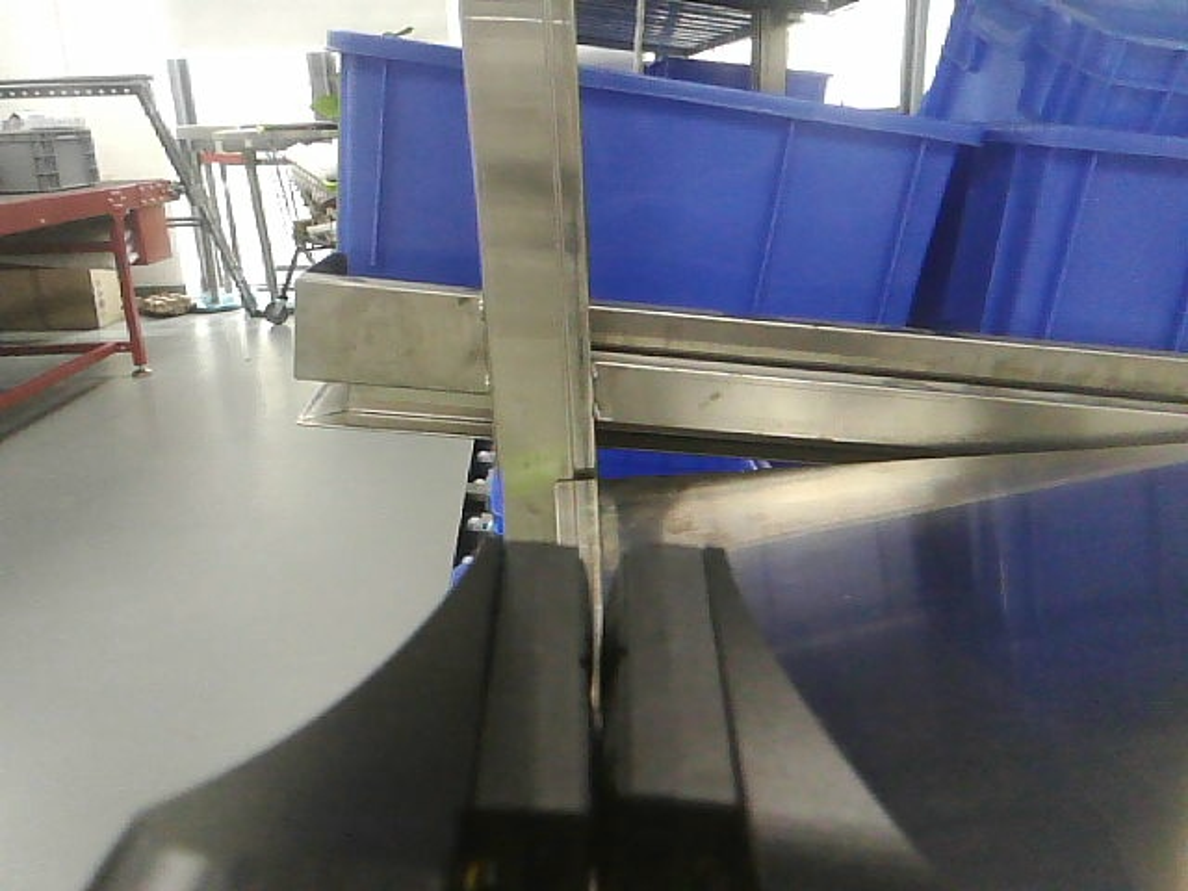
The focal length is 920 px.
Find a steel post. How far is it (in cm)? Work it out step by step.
Location: (529, 279)
Endpoints: (483, 292), (587, 287)
Apparent span = sqrt((587 - 483)^2 + (292 - 287)^2) = 104 px
True span ≈ 6.0 cm
Depth = focal length * true span / apparent span = 920 * 6.0 / 104 = 53.1 cm
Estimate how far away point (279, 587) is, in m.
1.59
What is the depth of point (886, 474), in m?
0.57
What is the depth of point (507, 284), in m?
0.53
